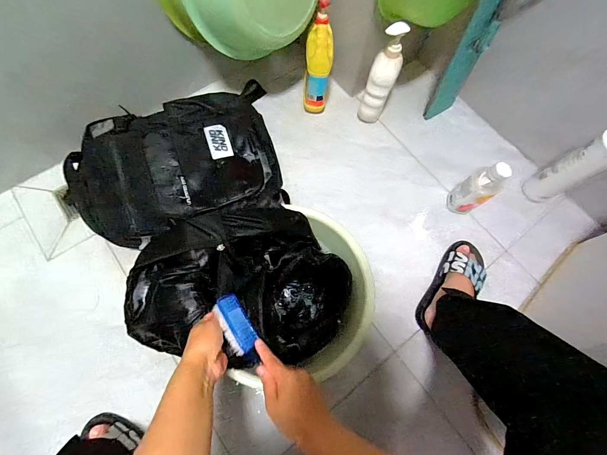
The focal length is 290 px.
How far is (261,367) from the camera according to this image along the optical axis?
0.439 meters

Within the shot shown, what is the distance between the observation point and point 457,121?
3.040 feet

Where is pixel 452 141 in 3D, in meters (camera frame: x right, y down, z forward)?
(0.475, -0.274, 0.933)

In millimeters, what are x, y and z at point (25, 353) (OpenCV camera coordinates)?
(-636, 287, 668)

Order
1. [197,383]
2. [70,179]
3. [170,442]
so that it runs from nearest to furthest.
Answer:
[170,442]
[197,383]
[70,179]

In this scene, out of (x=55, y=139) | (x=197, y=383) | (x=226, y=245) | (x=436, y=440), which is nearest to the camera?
(x=197, y=383)

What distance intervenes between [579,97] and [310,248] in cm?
78.5

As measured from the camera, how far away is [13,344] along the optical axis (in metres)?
0.678

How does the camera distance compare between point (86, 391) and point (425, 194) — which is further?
point (425, 194)

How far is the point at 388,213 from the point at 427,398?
0.450 metres

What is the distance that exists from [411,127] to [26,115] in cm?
106.5

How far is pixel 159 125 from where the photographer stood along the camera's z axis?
744 millimetres

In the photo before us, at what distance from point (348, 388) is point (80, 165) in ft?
2.782

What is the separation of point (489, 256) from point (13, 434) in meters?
1.151

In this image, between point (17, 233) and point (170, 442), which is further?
point (17, 233)

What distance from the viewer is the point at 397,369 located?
685 mm

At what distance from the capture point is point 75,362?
2.194 ft

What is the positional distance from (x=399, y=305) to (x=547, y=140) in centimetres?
65.9

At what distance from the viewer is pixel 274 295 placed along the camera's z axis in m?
0.650

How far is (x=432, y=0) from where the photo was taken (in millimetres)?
617

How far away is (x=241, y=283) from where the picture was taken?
1.811 feet

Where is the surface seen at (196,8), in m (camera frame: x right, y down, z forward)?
(-0.220, -0.449, 0.599)

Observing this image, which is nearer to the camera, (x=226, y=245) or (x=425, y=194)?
(x=226, y=245)
